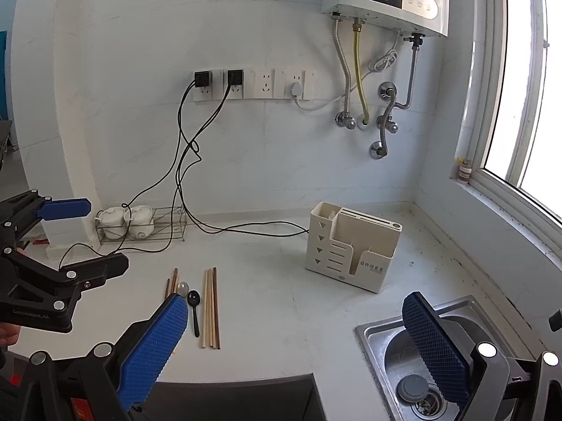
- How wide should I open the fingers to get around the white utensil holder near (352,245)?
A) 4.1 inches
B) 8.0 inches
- B
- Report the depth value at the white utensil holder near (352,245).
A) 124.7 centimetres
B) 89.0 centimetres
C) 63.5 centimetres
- C
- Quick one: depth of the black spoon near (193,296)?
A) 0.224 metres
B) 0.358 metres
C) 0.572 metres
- C
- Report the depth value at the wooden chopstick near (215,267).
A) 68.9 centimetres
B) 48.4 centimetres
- A
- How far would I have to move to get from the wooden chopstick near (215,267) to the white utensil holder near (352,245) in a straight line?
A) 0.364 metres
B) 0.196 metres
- A
